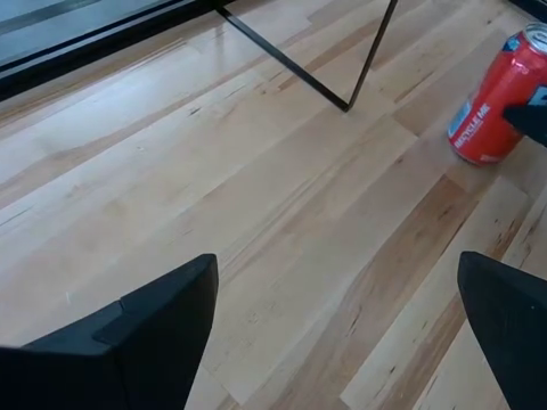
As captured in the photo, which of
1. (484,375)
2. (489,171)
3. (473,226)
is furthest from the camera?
(489,171)

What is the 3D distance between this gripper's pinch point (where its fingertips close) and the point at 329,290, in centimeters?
18.3

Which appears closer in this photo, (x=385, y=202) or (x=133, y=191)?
(x=133, y=191)

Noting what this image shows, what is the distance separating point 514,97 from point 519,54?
3.5 cm

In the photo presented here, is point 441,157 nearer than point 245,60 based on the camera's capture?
Yes

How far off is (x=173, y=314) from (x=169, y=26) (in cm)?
40.3

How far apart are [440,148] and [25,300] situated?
1.242 ft

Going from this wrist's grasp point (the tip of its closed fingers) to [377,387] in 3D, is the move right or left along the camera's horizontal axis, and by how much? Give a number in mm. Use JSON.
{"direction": "right", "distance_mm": 54}

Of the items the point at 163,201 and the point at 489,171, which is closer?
the point at 163,201

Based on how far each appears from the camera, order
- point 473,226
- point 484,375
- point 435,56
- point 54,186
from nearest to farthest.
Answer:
1. point 484,375
2. point 54,186
3. point 473,226
4. point 435,56

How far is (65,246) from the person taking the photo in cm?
27.9

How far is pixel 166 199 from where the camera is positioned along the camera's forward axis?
306 millimetres

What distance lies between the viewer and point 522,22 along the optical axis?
0.53 meters

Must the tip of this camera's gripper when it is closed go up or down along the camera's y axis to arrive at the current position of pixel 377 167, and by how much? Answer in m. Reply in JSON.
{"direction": "up", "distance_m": 0.056}

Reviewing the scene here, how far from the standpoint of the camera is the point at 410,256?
30.6 centimetres

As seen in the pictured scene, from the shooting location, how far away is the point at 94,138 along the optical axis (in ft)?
1.07

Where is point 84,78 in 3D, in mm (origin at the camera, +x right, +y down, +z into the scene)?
(-174, -118, 359)

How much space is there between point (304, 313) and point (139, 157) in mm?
189

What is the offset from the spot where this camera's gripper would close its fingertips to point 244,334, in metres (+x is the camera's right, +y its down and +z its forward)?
(-0.040, 0.071, 0.153)

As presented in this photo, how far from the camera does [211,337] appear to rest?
0.26 meters

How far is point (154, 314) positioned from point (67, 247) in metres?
0.24

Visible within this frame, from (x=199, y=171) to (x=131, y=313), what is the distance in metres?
0.26

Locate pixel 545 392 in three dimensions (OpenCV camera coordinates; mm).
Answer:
(54, 37, 68)

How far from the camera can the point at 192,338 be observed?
0.297 ft

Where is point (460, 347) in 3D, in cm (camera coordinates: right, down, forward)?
(14.5, 11.1, 27.1)

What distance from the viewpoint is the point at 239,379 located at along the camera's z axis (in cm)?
24.6

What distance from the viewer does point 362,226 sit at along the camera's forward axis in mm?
315
